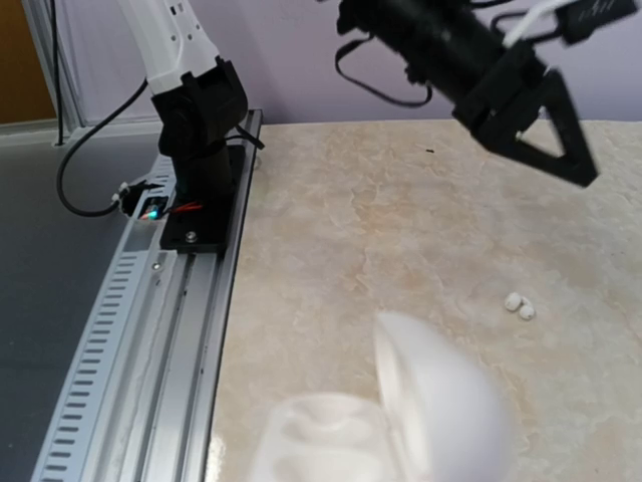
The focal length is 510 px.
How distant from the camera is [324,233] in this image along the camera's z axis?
527 millimetres

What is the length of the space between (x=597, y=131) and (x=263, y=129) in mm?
484

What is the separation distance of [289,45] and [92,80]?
0.301m

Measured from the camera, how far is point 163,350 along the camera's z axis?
1.363 ft

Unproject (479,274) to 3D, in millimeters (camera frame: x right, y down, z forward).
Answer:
(155, 31, 470)

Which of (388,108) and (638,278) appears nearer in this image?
(638,278)

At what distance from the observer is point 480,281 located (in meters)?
0.464

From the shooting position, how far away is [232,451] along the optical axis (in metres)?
0.346

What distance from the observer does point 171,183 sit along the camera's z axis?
61.1 centimetres

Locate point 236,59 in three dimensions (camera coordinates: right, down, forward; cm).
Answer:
(-11.3, -25.8, 69.9)

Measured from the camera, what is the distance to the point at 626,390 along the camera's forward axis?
36.2 cm

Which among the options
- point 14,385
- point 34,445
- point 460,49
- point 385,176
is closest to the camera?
point 460,49

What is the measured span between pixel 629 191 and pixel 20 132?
885 millimetres

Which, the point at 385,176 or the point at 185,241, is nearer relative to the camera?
the point at 185,241

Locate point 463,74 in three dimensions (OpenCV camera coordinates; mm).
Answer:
(96, -108, 318)

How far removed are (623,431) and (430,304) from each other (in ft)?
0.622

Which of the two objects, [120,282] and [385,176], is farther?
[385,176]

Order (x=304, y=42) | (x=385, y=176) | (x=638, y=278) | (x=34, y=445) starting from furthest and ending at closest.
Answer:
1. (x=304, y=42)
2. (x=385, y=176)
3. (x=638, y=278)
4. (x=34, y=445)

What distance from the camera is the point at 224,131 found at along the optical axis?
49.9 centimetres

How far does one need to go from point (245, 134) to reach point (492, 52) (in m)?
0.391

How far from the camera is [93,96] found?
731 mm

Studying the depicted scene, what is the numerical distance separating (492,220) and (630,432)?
0.857ft

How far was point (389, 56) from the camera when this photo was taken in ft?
2.310
